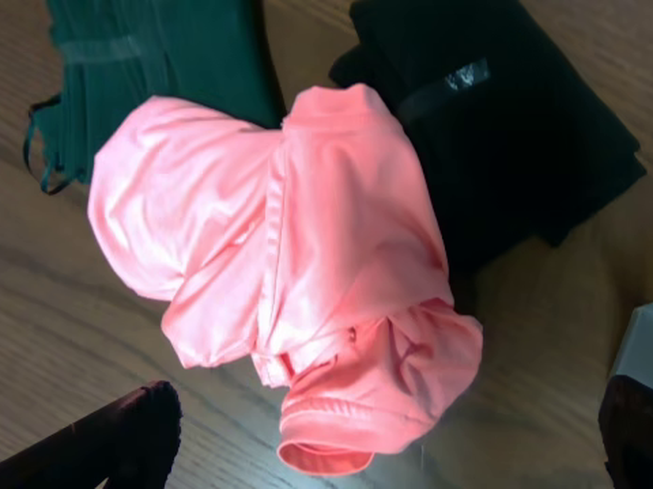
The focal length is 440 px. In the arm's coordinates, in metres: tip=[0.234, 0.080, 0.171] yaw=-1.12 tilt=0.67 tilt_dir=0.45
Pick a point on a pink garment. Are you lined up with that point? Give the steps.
Pink garment: at (294, 258)
Where the gripper would land if lowered straight down: (376, 366)
Error right in the picture: about -0.042 m
Error up in the picture: about 0.053 m
Picture right, in the arm's axes = (cos(yaw), sin(yaw)) = (cos(-1.12), sin(-1.12)) = (0.436, -0.900)
Picture up, in the arm's axes = (-sin(yaw), cos(yaw)) = (0.900, 0.436)
Move = error right * picture right + error up * picture up = -0.042 * (0.436, -0.900) + 0.053 * (0.900, 0.436) = (0.029, 0.061) m
Target = tip + move = (0.234, 0.080) + (0.029, 0.061) = (0.263, 0.141) m
Length of the move = sqrt(0.029^2 + 0.061^2) = 0.068 m
Lined up (within 0.02 m)? 0.068 >= 0.02, so no
